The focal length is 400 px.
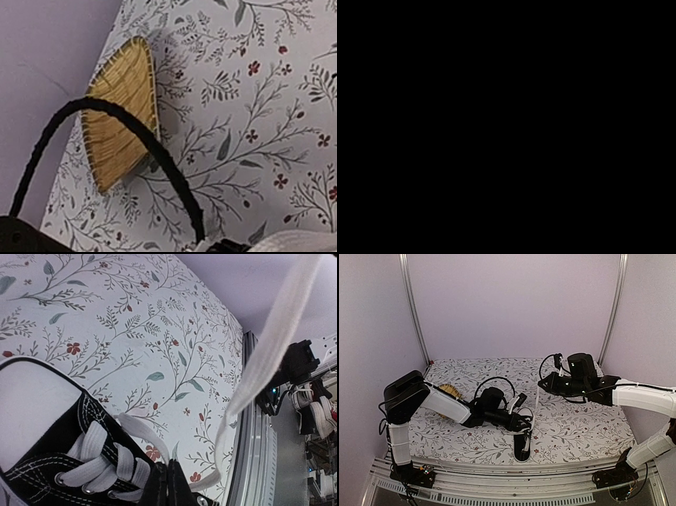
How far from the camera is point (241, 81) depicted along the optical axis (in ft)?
1.417

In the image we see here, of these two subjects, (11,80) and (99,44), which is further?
(99,44)

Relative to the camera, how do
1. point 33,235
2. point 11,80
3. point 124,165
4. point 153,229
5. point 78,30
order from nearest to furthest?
point 33,235 → point 153,229 → point 124,165 → point 11,80 → point 78,30

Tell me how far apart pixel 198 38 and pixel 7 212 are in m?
0.512

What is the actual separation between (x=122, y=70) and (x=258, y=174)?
31.4cm

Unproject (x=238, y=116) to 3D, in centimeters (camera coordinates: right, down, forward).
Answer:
(7.4, -1.0, 41.9)

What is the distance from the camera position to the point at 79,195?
62.4 centimetres

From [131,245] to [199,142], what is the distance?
156mm

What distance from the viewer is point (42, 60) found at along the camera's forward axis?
0.755 metres

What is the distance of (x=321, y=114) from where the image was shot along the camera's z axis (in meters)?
0.340

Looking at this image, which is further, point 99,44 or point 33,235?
point 99,44

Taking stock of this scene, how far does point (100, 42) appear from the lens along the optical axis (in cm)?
82.1

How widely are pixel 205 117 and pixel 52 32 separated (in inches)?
17.31

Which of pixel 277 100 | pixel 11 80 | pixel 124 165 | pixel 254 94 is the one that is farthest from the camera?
pixel 11 80

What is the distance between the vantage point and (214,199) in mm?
408

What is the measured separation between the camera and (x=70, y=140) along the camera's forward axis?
715 millimetres

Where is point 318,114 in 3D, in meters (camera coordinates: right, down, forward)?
(0.134, -0.009, 0.342)

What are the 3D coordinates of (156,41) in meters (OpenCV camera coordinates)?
(-0.020, -0.127, 0.603)

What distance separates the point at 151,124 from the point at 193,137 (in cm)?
5.6

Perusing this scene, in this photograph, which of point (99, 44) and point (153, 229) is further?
point (99, 44)

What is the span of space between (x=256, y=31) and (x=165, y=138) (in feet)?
0.564

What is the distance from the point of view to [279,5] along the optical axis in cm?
42.5

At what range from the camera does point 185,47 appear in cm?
53.7
